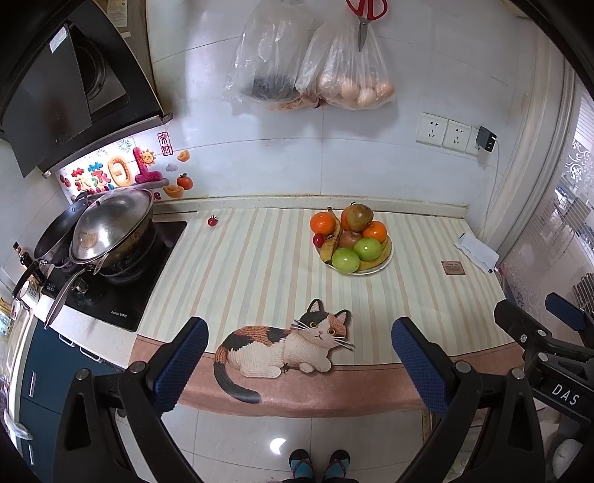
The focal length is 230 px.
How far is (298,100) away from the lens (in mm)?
440

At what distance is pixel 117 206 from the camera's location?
0.48 m

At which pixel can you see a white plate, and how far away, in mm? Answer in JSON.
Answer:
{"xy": [374, 271], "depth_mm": 512}

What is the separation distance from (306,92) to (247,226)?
424 millimetres

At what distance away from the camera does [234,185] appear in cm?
68.8

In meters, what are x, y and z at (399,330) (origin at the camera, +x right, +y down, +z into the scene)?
(0.052, 0.040, 0.105)

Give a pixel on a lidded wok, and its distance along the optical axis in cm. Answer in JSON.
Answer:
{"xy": [111, 227], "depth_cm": 43.4}

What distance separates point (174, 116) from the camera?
1.622 feet

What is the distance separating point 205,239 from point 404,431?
1.27 metres

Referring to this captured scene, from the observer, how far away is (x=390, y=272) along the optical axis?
1.789 feet

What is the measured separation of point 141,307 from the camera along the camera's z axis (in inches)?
18.89

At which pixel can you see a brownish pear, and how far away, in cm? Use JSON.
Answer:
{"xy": [357, 216], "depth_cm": 50.2}

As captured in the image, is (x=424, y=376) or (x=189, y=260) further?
(x=189, y=260)

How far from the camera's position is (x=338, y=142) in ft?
1.85

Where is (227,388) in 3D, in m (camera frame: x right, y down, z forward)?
(-0.135, 0.259, 0.363)

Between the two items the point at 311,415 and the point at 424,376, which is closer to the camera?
the point at 424,376

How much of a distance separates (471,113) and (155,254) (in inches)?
40.66

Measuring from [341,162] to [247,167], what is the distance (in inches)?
10.93

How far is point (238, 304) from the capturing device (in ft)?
1.63
